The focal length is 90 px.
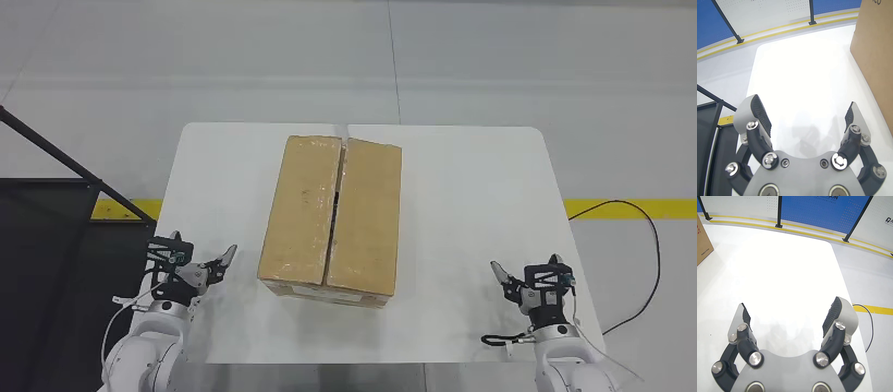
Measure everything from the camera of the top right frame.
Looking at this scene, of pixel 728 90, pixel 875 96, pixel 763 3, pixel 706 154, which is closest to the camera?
pixel 875 96

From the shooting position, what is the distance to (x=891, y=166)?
122 mm

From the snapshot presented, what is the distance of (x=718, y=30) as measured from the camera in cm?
171.8

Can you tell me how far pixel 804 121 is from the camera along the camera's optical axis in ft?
0.646

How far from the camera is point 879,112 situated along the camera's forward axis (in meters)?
0.169

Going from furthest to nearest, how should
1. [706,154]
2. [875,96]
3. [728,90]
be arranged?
[728,90] > [706,154] > [875,96]

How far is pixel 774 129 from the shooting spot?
203 mm

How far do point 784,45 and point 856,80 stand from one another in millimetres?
291

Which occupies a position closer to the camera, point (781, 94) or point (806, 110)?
point (806, 110)

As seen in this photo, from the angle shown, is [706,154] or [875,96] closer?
[875,96]

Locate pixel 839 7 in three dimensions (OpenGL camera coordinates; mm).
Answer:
(806, 1680, -1557)

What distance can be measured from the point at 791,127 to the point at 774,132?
0.036 meters

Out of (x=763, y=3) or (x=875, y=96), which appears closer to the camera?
(x=875, y=96)

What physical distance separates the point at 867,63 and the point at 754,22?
2174 mm

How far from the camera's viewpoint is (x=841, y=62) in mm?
258

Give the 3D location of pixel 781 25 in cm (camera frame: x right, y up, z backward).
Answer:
(-26.0, 139.7, -178.6)

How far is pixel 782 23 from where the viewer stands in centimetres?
176.0

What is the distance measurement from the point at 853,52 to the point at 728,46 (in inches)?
92.85

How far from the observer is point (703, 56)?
1.930m

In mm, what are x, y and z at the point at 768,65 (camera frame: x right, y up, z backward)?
(-89, 108, -320)

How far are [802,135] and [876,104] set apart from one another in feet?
0.547

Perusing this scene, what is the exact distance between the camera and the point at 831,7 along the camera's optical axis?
156.0cm

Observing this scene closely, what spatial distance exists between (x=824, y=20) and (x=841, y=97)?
212.8 cm
